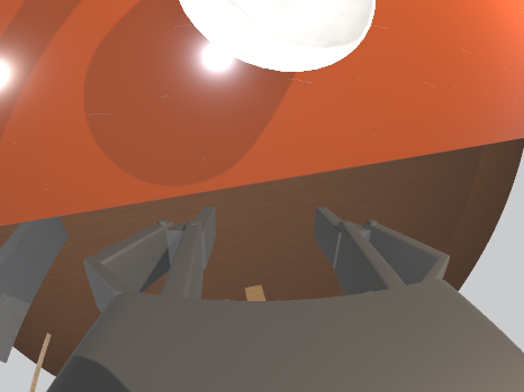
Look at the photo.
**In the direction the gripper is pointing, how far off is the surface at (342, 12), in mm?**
Approximately 51 mm.

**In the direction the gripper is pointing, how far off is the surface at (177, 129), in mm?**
Approximately 80 mm.

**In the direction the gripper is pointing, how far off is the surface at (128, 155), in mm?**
Approximately 77 mm.

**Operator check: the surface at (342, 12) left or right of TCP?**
Right.

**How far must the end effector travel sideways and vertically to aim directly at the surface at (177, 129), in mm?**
Left: 76 mm; up: 59 mm.

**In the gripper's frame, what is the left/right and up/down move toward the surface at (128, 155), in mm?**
Left: 127 mm; up: 37 mm.

